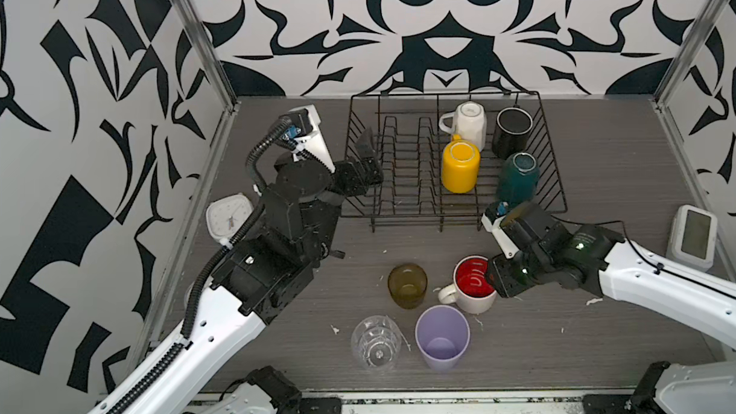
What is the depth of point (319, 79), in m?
1.242
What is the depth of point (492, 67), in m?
1.213
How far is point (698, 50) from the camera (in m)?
1.123
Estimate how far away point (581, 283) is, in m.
0.578
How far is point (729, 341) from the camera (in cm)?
47.2
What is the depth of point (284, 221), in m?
0.476
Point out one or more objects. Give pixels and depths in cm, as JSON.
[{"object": "black mug", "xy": [514, 125], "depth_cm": 101.8}, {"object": "cream mug dark green outside", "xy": [520, 169], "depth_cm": 92.1}, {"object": "yellow mug", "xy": [461, 157], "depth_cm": 95.8}, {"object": "white faceted mug", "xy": [469, 118], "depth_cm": 101.2}, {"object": "olive green glass cup", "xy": [407, 284], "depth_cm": 89.5}, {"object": "black wire dish rack", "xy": [456, 154], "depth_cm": 96.0}]
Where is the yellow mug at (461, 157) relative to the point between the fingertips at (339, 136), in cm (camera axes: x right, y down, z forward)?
20.3, 4.0, 26.4
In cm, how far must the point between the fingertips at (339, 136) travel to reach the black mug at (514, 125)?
46.0
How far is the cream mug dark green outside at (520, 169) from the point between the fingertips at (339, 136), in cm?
39.8
